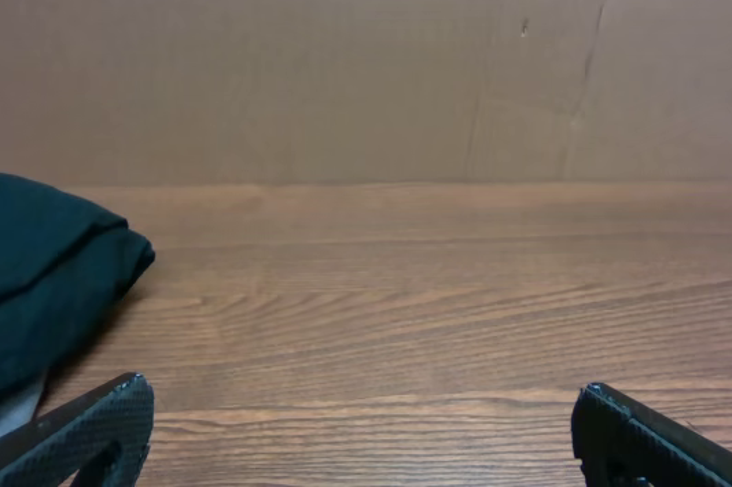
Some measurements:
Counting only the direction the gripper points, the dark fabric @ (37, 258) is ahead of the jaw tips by 0.185 m.
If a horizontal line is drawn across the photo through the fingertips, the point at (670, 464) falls below it.
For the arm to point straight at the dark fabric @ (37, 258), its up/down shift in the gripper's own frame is 0.066 m down.
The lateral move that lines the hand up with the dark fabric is 0.216 m to the left.
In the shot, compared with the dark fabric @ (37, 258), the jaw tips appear lower.
